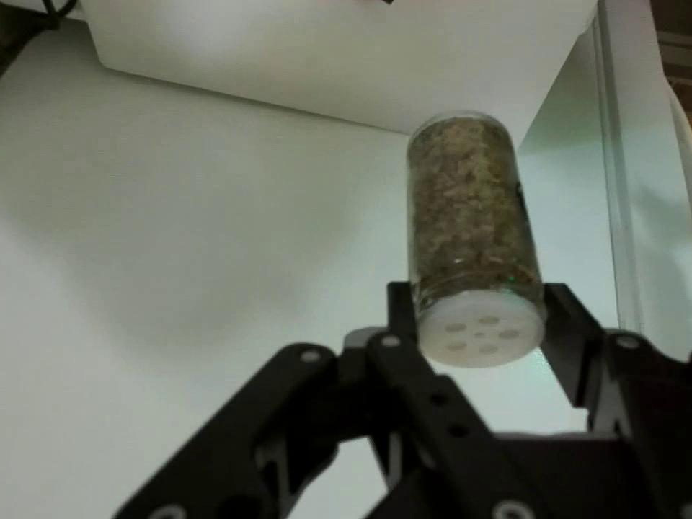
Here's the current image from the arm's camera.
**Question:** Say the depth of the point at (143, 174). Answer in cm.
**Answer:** 52.0

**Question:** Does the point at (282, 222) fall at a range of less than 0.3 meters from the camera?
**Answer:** no

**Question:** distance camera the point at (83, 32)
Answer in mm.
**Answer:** 605

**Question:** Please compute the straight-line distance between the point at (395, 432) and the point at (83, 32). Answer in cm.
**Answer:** 64.8

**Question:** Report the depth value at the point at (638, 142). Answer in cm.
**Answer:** 60.1

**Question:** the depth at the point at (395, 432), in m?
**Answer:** 0.105

